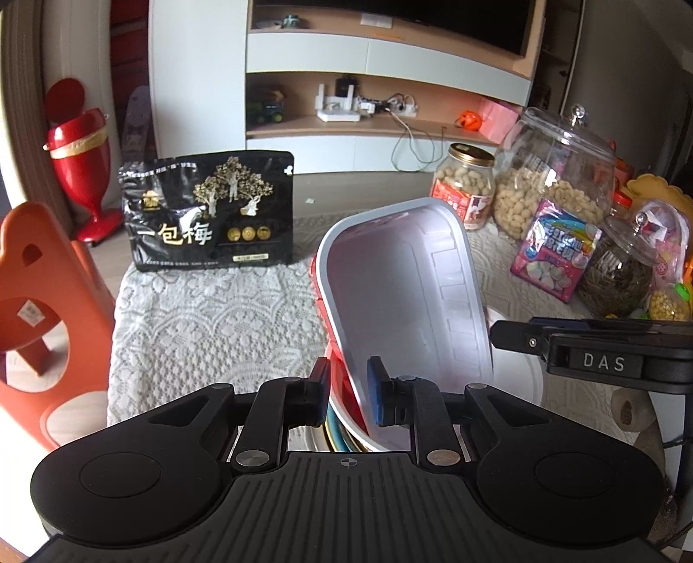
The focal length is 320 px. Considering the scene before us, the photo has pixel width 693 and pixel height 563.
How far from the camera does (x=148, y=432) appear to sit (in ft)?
0.199

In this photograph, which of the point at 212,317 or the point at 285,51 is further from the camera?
the point at 285,51

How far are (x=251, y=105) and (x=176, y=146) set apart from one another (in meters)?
0.432

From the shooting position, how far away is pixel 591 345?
0.109 metres

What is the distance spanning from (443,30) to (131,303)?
1.999m

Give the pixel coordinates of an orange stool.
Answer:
(35, 312)

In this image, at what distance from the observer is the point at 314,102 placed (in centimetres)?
166.5

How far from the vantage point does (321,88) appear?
160.7 cm

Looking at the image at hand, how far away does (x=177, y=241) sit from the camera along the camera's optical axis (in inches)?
15.02

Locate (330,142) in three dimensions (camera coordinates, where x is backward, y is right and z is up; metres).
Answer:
(-1.570, -0.090, 0.746)

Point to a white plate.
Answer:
(516, 377)

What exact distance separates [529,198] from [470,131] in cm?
173.7

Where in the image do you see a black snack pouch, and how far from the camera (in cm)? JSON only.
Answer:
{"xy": [208, 212], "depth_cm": 37.4}

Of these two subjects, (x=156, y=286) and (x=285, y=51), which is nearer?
(x=156, y=286)

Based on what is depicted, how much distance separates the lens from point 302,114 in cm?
167.6

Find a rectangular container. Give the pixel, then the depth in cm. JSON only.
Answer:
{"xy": [403, 282], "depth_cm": 21.0}

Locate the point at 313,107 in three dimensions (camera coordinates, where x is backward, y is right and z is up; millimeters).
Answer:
(-1680, -200, 1041)

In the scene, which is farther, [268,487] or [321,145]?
[321,145]

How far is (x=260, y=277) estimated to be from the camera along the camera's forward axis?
0.429 m

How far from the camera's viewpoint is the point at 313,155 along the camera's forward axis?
1.592m

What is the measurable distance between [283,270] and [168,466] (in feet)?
1.314
